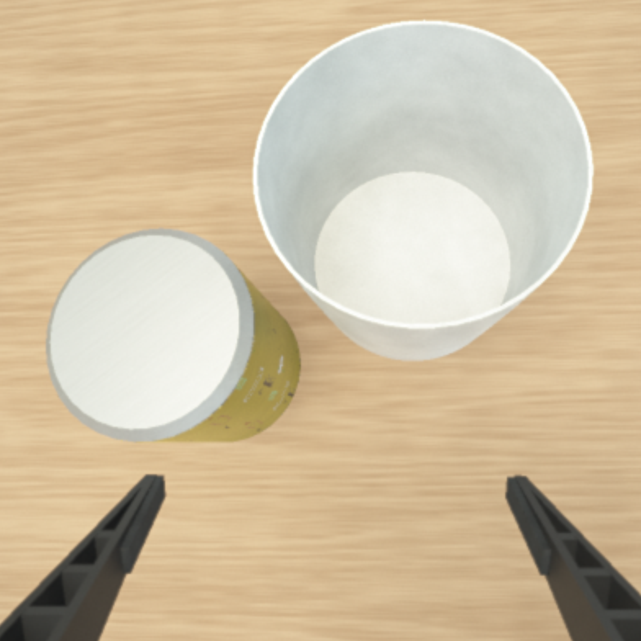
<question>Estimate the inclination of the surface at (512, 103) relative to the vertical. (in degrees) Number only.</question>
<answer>2</answer>
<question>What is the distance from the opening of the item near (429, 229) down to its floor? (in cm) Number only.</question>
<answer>11</answer>
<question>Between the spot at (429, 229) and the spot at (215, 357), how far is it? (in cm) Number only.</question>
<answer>15</answer>
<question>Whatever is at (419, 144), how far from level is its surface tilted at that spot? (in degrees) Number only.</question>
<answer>87</answer>
